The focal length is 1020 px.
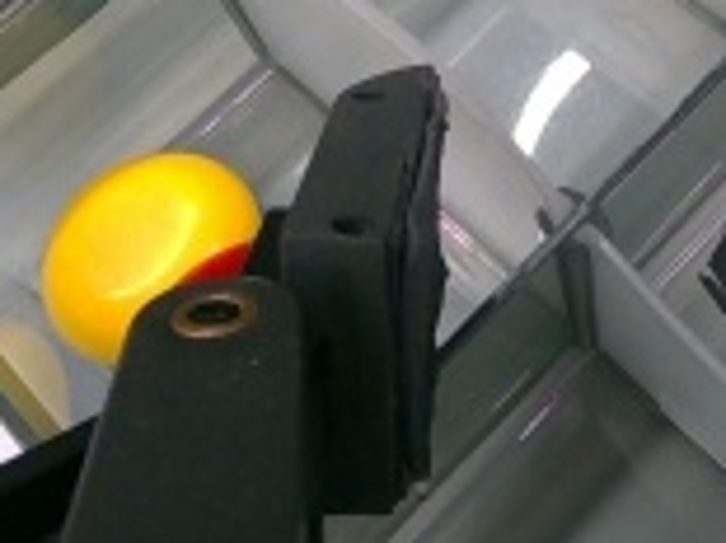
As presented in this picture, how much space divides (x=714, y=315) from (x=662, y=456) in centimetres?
1.9

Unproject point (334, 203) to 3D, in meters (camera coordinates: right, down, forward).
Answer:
(-0.002, -0.005, 0.071)

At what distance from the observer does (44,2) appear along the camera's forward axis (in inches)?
4.63

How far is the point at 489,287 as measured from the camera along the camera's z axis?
137mm

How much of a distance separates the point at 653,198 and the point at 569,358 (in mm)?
29

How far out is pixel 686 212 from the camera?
0.130 m

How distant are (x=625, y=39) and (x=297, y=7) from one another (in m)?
0.051

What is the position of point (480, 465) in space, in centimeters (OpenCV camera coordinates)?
(1.5, 2.4, 12.9)

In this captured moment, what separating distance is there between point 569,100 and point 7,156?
0.281 feet

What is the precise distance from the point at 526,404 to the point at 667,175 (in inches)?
1.54

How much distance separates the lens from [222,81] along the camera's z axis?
0.514 ft

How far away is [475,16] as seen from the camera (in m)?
0.151

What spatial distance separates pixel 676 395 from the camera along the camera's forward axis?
11.3cm

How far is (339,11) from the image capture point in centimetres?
10.6

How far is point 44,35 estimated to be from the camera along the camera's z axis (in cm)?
12.2

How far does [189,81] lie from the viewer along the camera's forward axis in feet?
0.519

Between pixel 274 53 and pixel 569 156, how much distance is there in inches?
1.80

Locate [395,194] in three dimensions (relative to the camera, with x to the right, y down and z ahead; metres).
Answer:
(0.003, -0.006, 0.073)
